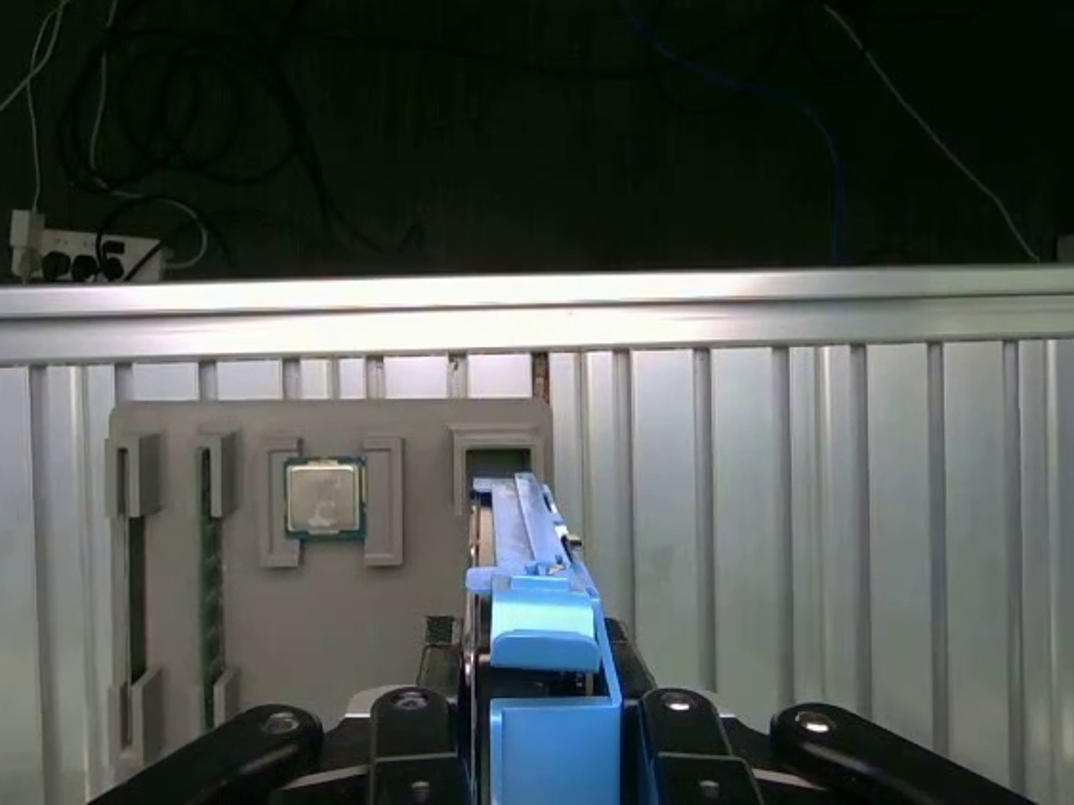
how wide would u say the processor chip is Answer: Around 36 mm across.
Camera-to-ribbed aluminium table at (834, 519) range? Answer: Close to 376 mm.
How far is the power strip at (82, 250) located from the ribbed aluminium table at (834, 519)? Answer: Looks like 1149 mm.
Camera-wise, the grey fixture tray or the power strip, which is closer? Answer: That would be the grey fixture tray.
